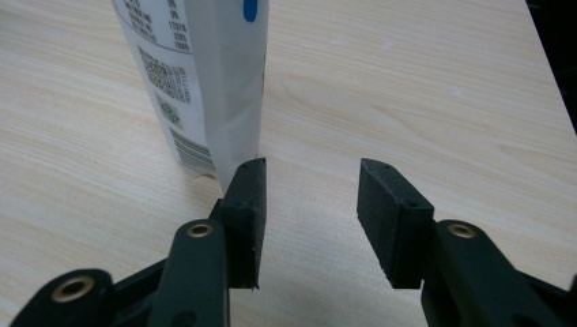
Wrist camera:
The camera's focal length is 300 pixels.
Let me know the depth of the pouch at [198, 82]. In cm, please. 9.3cm
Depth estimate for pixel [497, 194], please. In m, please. 0.175m
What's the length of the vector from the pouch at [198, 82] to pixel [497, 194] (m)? 0.179m
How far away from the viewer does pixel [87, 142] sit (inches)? 6.8in
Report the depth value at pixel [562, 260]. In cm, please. 15.4cm
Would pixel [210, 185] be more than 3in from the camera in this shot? Yes
